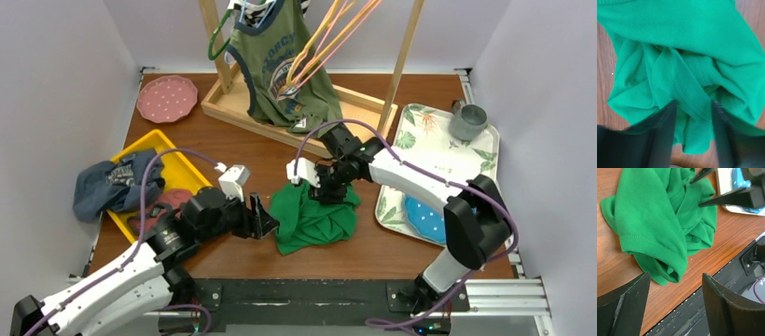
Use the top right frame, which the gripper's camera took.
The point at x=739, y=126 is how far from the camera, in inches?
2.9 inches
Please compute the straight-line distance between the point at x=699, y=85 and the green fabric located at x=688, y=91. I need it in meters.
0.013 meters
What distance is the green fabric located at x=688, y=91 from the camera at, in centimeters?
14.9 centimeters
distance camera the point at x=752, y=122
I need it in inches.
7.0 inches
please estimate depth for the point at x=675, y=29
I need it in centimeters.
13.1 centimeters
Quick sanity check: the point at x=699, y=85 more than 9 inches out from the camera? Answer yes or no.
no
